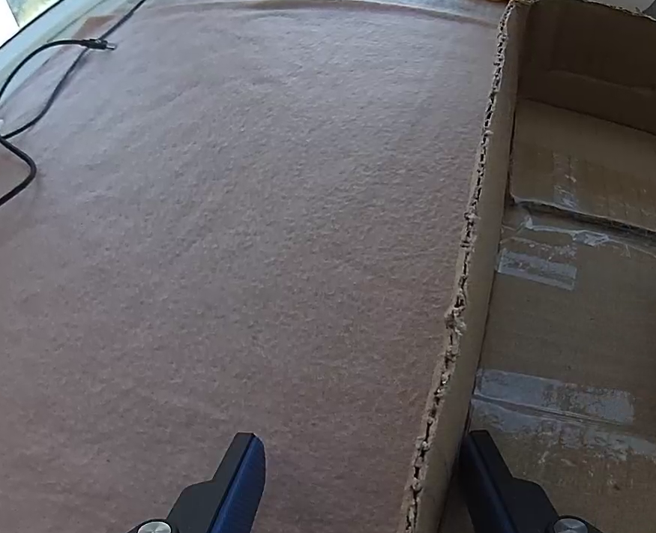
In this photo, does point (46, 411) lie less than 3 inches from the point the shot was taken from? True or false?
False.
For the log: distance between point (46, 411) and point (23, 393)? Use inches. Just the number.
0.6
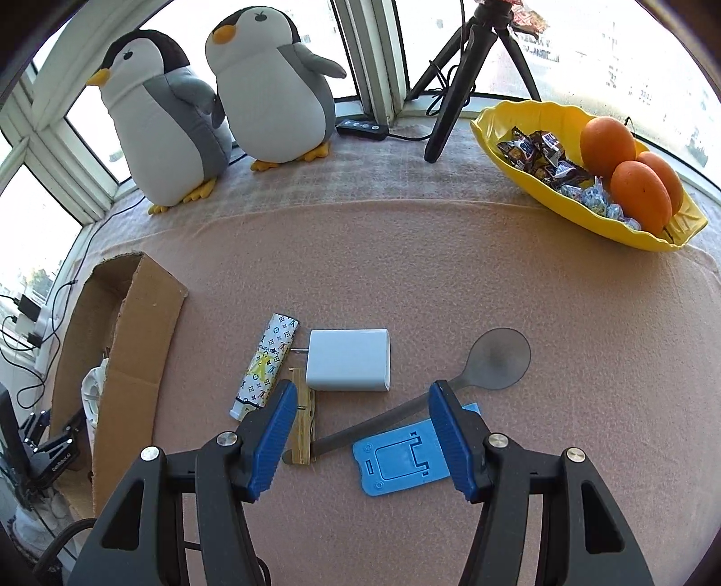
In this photo, does the wooden clothespin seen at (303, 433) lie less than 10 inches from the point the shot was taken from? True or false?
True.
For the log: distance between the white charger seen at (347, 361) and the grey spoon seen at (494, 361)? Use inches. Just the number.
3.5
